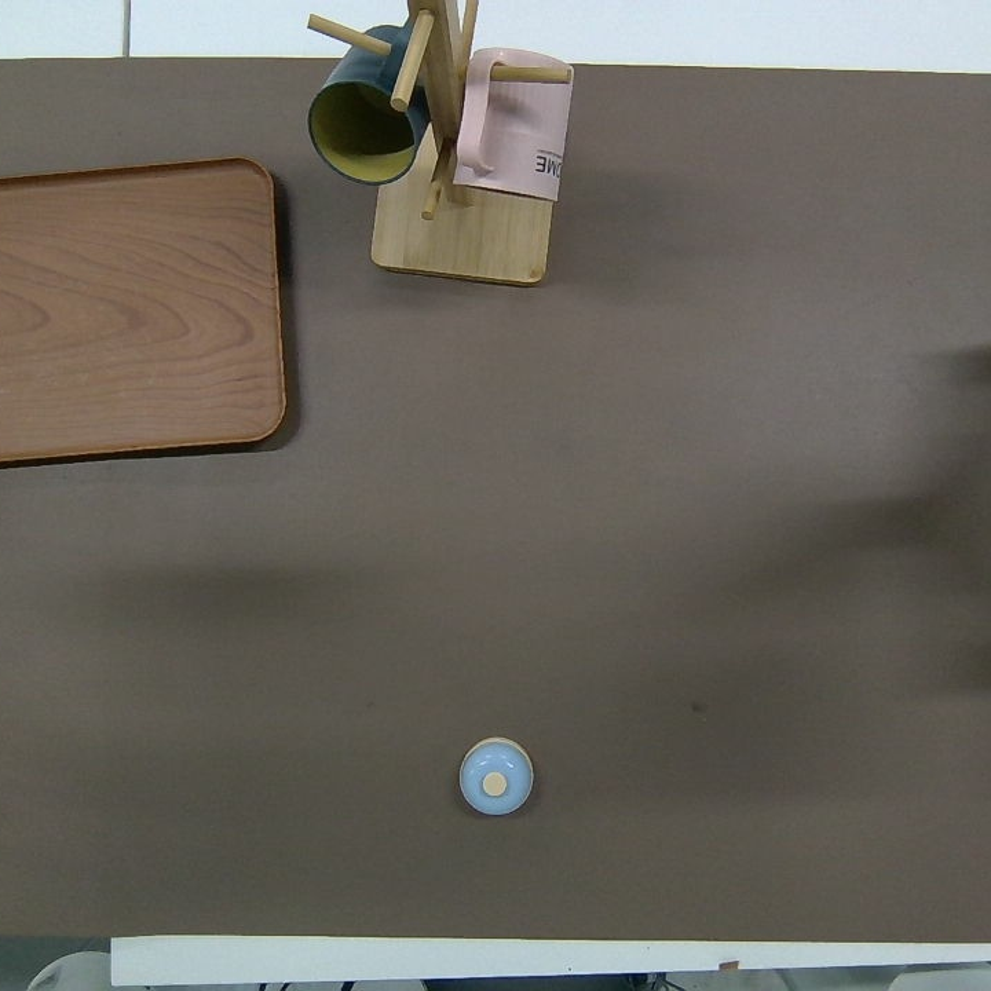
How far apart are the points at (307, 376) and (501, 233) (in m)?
0.221
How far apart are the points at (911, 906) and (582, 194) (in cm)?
70.0
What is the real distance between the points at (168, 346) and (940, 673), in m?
0.753
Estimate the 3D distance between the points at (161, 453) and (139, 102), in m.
0.332
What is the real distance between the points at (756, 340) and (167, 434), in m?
0.541
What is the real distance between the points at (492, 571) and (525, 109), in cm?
38.6
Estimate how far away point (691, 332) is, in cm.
87.2
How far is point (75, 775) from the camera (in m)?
0.818
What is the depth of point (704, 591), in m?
0.847
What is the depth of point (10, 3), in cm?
89.1
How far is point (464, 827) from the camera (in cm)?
82.4
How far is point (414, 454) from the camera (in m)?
0.854
